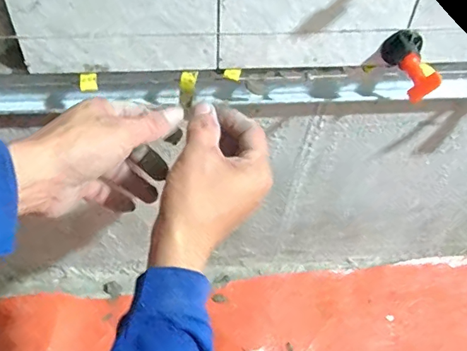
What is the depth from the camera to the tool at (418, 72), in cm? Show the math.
Opposite edges: (392, 34), (430, 92)
Real size parallel to the image plane ~ 5.4 cm
Size in pixels = sqrt((430 - 392)**2 + (92 - 34)**2) = 69 px
Focal length ~ 480 px
Depth = focal length * real size / size in pixels = 480 * 5.4 / 69 = 37.6 cm
